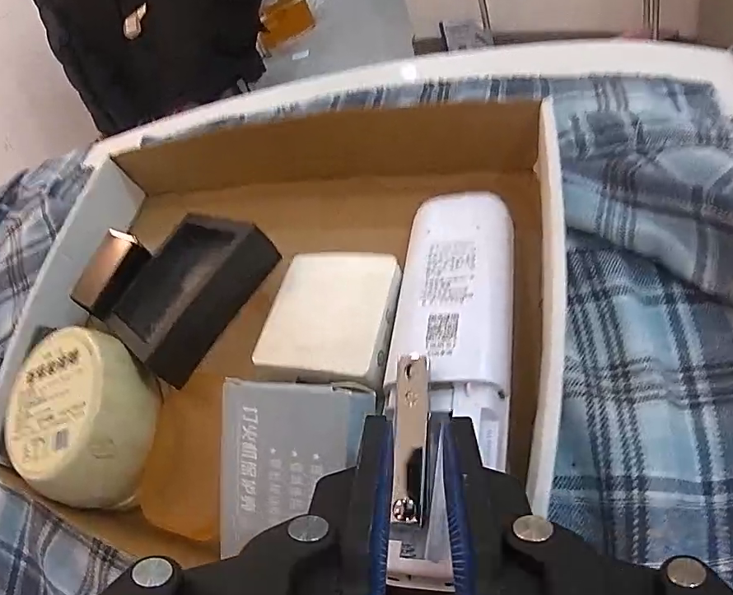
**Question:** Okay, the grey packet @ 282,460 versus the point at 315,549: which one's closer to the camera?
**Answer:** the point at 315,549

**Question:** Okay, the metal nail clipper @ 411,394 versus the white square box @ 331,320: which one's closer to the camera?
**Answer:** the metal nail clipper

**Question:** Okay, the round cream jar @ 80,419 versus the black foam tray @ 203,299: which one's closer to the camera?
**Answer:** the round cream jar

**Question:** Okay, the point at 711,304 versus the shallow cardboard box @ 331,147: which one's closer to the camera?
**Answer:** the point at 711,304

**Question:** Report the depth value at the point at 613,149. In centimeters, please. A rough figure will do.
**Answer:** 20 cm from the camera.

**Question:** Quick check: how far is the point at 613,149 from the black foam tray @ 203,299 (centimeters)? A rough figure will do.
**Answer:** Estimated: 18 cm.

